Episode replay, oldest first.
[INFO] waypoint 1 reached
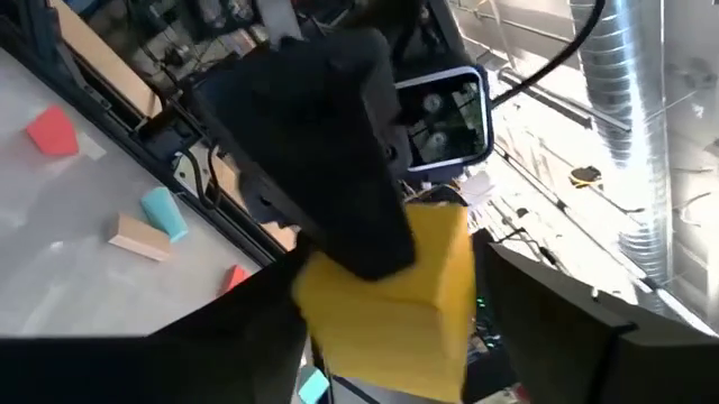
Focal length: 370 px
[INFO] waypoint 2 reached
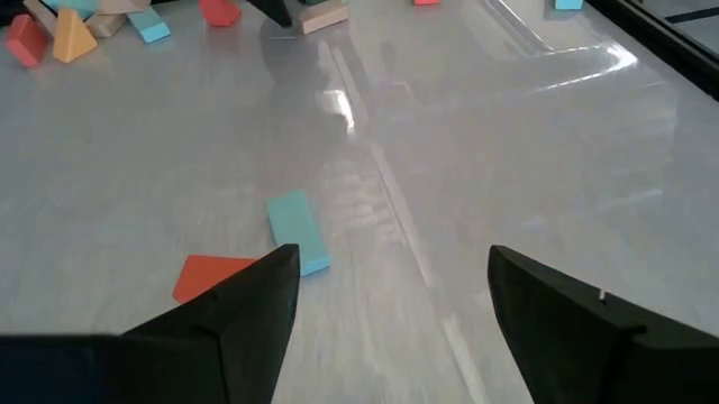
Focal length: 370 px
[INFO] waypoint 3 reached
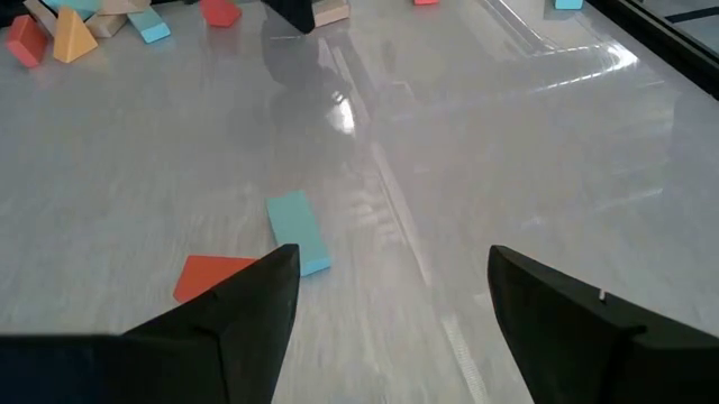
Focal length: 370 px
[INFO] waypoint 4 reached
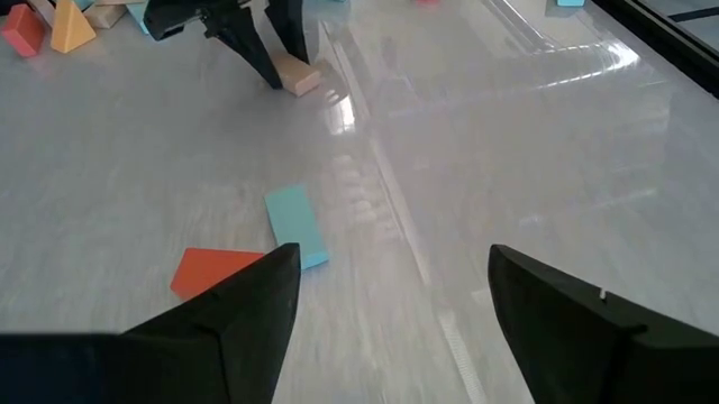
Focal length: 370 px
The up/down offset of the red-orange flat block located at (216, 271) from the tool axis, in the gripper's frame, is seven centimetres down.
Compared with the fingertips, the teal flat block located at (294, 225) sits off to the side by five centimetres to the left.
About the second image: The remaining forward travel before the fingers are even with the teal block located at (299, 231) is thirteen centimetres.
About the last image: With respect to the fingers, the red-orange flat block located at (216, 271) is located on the left.
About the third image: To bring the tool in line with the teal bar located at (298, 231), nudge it left.
